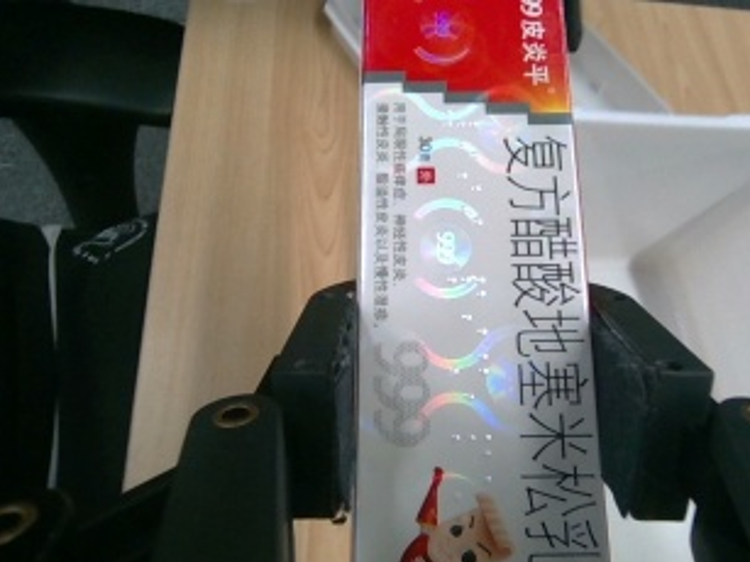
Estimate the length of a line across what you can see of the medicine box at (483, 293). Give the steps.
True size: about 4.0 cm
Edge pixels: (357, 293), (587, 293)
Size in pixels = 587 - 357 = 230 px
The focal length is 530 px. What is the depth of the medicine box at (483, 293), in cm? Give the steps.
Depth = focal length * true size / size in pixels = 530 * 4.0 / 230 = 9.2 cm
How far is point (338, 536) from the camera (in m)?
0.264
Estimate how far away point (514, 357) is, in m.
0.089
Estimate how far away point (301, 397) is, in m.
0.073
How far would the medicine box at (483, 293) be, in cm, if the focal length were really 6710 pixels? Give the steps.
Depth = focal length * true size / size in pixels = 6710 * 4.0 / 230 = 116.7 cm
